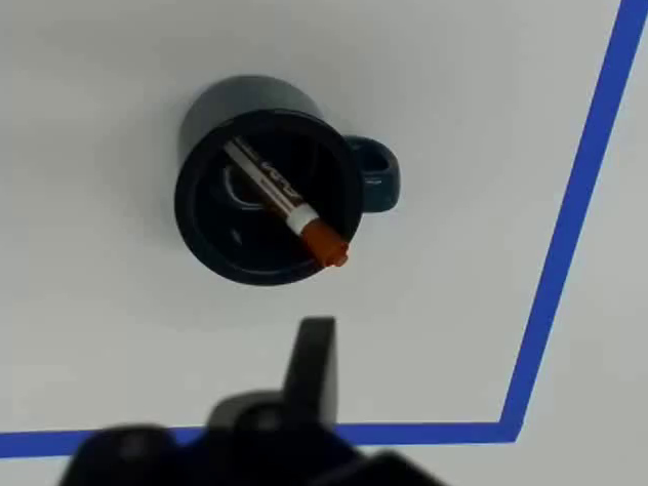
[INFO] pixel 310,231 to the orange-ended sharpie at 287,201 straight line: 0.9in
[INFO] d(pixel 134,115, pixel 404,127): 6.8in
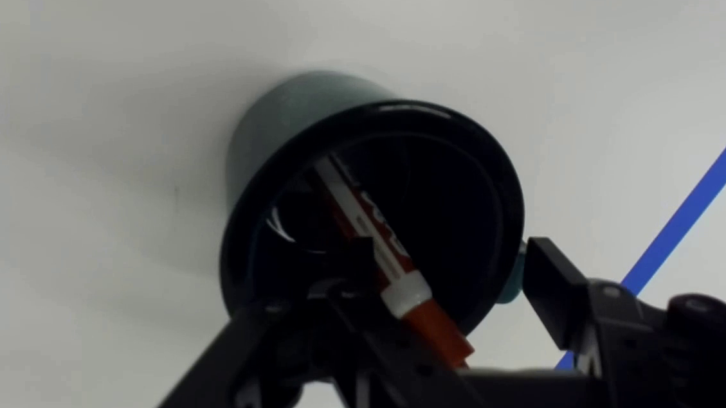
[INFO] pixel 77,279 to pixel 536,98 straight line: 9.7in
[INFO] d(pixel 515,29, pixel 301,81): 4.3in
